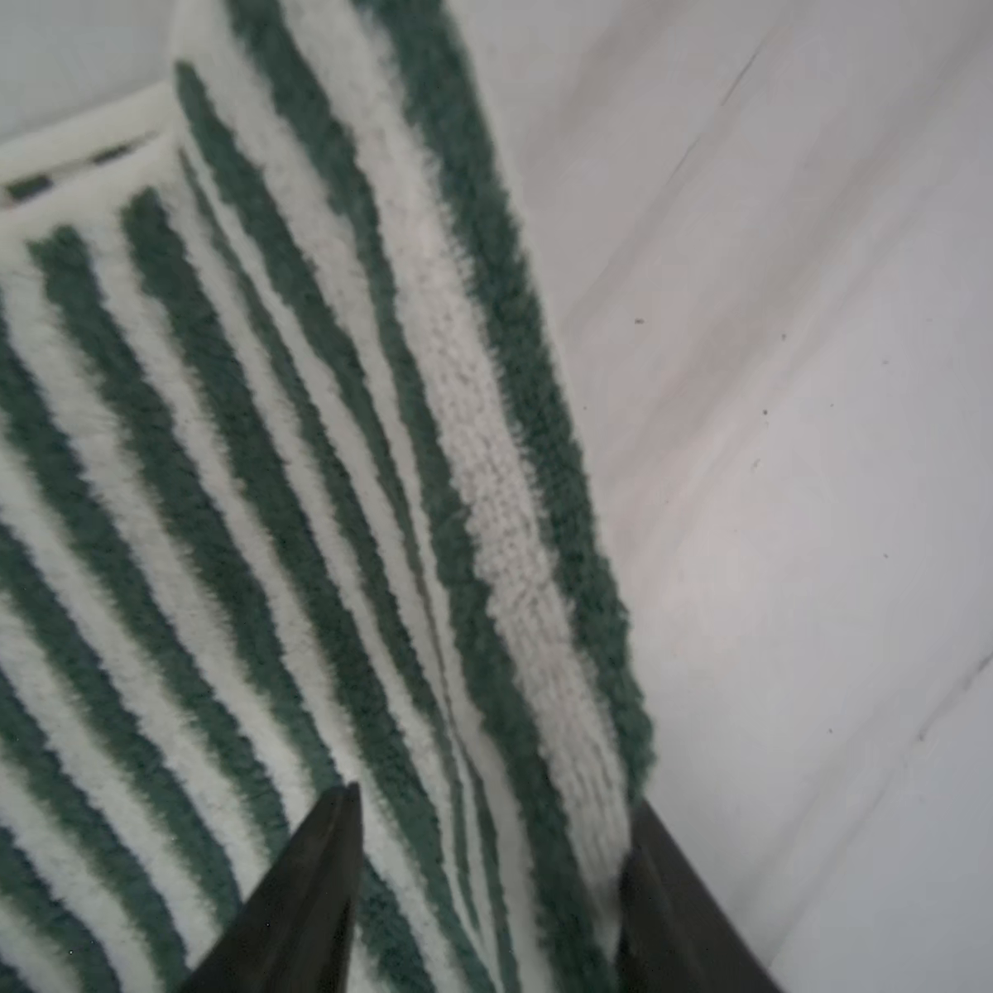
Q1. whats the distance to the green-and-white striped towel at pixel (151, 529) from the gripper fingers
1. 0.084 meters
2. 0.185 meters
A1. 1

